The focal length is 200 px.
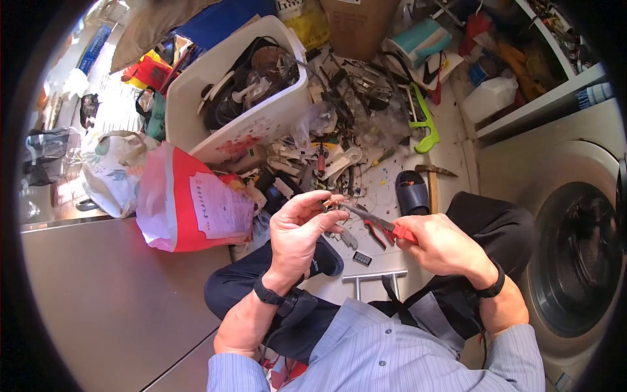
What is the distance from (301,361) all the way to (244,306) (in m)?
0.233

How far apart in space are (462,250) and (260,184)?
67.3 centimetres

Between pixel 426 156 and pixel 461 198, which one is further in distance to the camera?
pixel 426 156

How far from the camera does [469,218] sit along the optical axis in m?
0.363

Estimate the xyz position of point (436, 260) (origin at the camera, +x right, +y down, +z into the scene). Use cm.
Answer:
(14.1, 7.4, 22.4)

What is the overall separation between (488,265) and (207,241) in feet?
1.918

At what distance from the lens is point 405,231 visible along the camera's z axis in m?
0.261

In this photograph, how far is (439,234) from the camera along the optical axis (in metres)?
0.234

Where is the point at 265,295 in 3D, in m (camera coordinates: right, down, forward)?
(-0.093, 0.140, 0.272)

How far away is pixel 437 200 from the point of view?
26.55 inches

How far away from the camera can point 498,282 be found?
0.198 metres

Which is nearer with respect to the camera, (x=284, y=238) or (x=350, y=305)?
(x=284, y=238)

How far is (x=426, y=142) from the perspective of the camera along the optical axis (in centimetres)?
58.6

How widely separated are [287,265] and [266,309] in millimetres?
101

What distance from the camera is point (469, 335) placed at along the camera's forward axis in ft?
0.935

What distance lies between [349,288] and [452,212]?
0.512m

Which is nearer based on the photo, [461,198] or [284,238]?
[284,238]

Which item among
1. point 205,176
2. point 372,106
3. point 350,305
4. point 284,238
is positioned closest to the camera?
point 284,238

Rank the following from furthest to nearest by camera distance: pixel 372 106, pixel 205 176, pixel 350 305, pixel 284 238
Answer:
1. pixel 372 106
2. pixel 205 176
3. pixel 350 305
4. pixel 284 238

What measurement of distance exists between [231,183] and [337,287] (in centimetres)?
57.4

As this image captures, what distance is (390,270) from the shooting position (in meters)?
0.736

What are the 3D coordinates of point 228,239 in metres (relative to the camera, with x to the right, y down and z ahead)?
(-0.298, 0.112, 0.554)

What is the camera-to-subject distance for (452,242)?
0.226 metres
